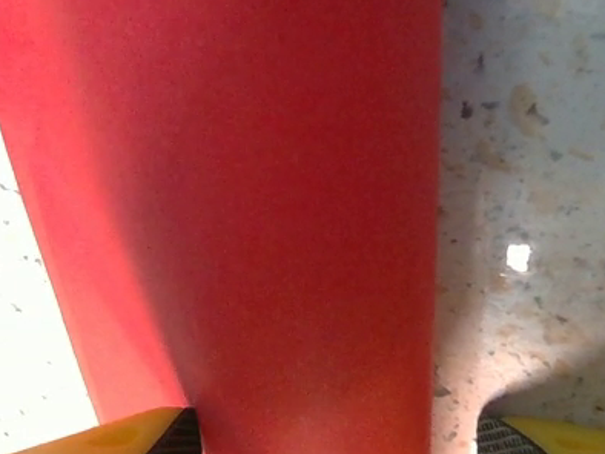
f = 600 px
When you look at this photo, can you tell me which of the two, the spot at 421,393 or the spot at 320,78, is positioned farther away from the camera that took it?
the spot at 421,393
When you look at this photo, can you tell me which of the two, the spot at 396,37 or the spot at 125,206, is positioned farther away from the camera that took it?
the spot at 125,206
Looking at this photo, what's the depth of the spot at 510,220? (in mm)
approx. 72 mm
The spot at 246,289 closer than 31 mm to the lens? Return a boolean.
false
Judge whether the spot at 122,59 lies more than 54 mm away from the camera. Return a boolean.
true
